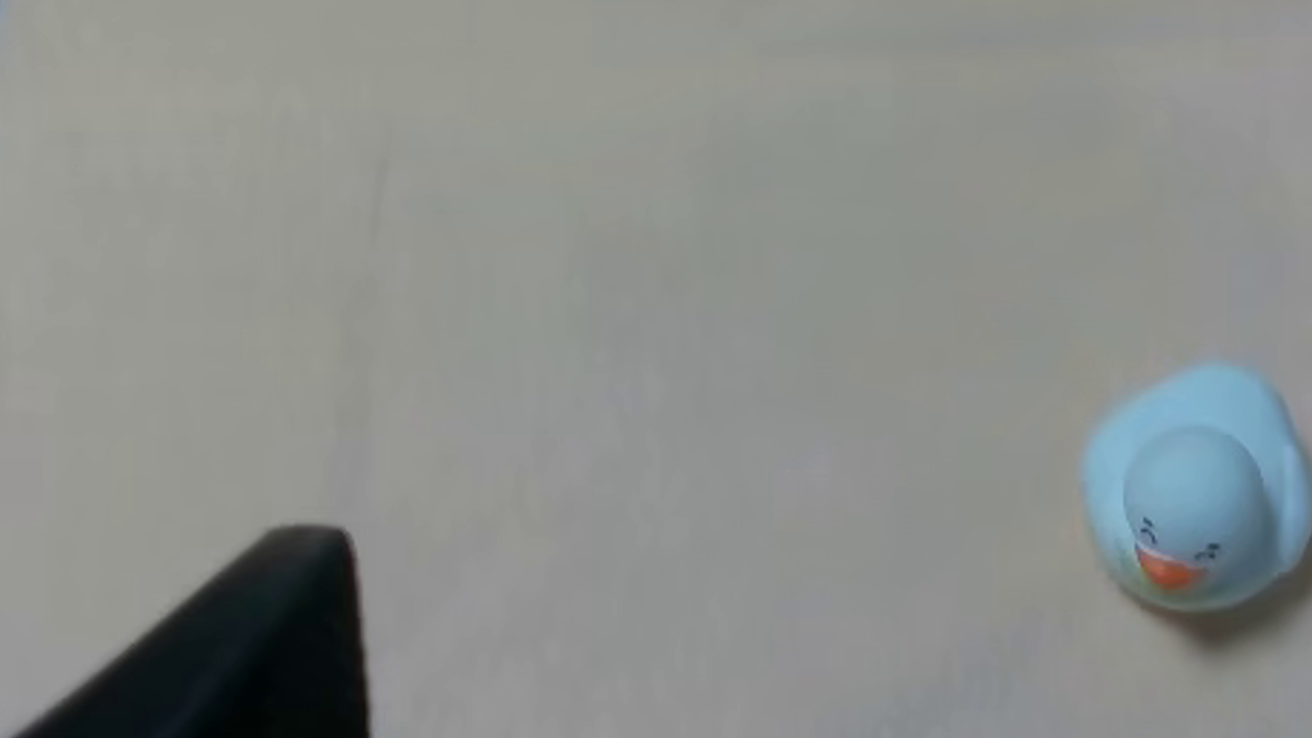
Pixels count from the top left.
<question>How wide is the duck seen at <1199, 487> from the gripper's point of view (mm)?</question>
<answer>around 47 mm</answer>
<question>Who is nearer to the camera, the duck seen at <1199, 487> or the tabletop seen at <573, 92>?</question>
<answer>the duck</answer>
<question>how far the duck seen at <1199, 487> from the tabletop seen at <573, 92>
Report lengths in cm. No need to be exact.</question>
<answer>around 18 cm</answer>
